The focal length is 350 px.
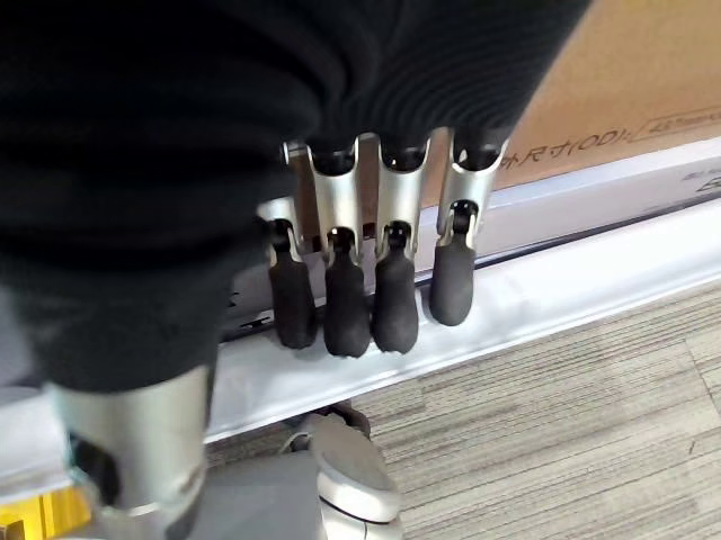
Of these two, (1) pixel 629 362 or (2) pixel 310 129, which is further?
(1) pixel 629 362

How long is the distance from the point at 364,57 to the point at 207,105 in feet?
0.094

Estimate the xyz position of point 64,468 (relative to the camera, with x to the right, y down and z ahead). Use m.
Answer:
(-0.085, 0.056, 0.108)

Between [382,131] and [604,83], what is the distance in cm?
6.2

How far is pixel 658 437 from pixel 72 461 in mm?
812

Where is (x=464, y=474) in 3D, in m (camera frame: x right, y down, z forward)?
(0.194, 0.299, 0.570)

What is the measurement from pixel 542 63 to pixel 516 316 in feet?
0.267

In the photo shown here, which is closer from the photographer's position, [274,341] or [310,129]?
[310,129]

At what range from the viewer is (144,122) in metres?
0.047

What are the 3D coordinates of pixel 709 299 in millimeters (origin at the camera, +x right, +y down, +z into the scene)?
(682, 23, 656)

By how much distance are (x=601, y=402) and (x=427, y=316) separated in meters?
0.659

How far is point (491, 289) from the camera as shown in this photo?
0.122 m

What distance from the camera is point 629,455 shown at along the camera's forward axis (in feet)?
1.921

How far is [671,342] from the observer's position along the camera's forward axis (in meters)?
0.634

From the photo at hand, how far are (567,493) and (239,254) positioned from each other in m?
0.714

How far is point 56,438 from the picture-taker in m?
0.106

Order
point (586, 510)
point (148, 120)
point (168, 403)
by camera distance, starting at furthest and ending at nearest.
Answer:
point (586, 510) → point (168, 403) → point (148, 120)

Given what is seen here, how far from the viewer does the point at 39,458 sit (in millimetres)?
109

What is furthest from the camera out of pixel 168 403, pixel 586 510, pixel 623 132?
pixel 586 510

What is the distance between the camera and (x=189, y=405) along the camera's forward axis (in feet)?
0.235

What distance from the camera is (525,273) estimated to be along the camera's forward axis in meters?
0.122

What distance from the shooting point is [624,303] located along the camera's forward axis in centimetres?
12.4
